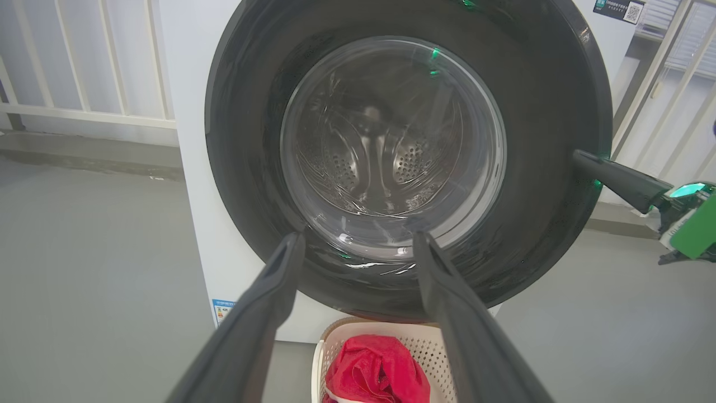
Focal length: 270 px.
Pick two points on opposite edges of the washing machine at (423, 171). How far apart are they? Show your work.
Physical size ≈ 52.2 cm
Edges: (184, 171), (575, 171)
Apparent size = 575 - 184 = 391 px
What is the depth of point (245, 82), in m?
0.328
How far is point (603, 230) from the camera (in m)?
1.301
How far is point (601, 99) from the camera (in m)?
0.259
